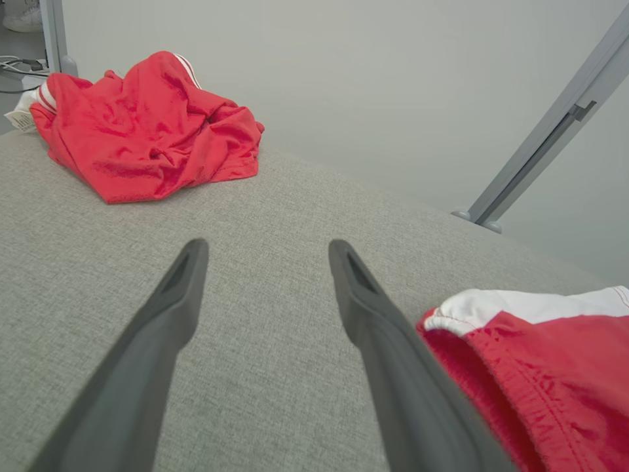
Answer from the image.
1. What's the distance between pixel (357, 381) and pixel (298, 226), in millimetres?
134 mm
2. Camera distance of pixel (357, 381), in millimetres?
193 mm
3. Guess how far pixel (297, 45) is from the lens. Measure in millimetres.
575 mm
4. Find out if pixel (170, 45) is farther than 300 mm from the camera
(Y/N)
Y
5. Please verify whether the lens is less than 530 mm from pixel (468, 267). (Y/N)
Y
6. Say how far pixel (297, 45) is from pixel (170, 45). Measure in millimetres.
276 mm
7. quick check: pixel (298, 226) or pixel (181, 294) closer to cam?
pixel (181, 294)
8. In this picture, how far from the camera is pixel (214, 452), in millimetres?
147 mm
